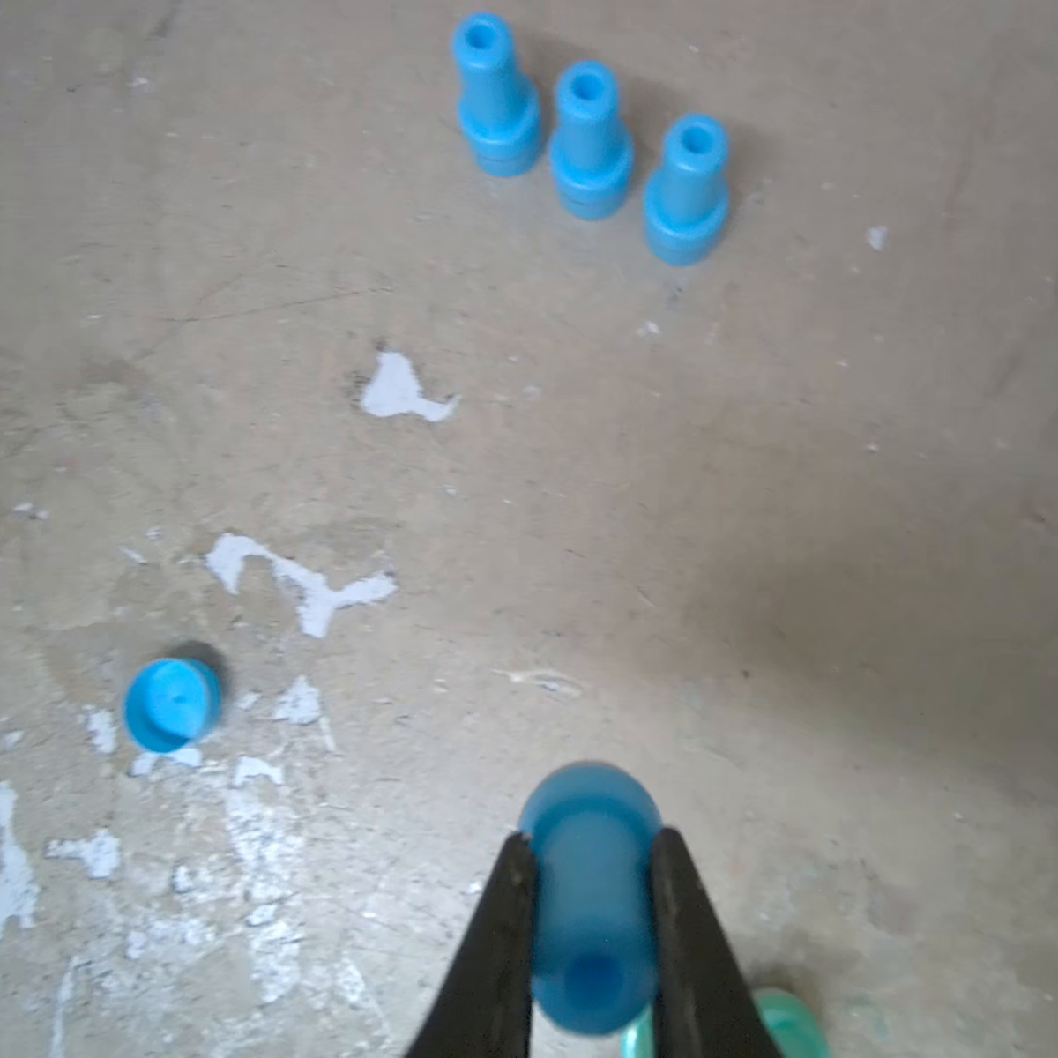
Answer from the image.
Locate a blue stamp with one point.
<591, 908>
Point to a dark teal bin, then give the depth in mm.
I can't answer that: there isn't a dark teal bin in the photo.
